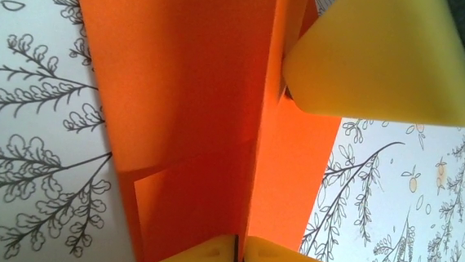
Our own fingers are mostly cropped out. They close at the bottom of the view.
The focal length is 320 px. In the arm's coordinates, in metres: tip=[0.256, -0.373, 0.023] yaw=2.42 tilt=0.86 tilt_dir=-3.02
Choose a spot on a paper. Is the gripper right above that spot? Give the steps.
Paper: pixel (188, 60)
Where the gripper would land: (226, 247)
Gap right in the image ≈ -0.016 m
Gap up in the image ≈ 0.056 m
Image right, in the arm's axes = (cos(yaw), sin(yaw)) = (cos(2.42), sin(2.42)) = (-0.751, 0.661)
Image up, in the arm's axes = (-sin(yaw), cos(yaw)) = (-0.661, -0.751)
Move = gap right × image right + gap up × image up = -0.016 × (-0.751, 0.661) + 0.056 × (-0.661, -0.751) = (-0.025, -0.053) m
New position = tip + move = (0.256, -0.373) + (-0.025, -0.053) = (0.231, -0.426) m
Length of the move = √((-0.025)² + (-0.053)²) = 0.059 m
Lined up (within 0.02 m)? 0.059 ≥ 0.02, so no
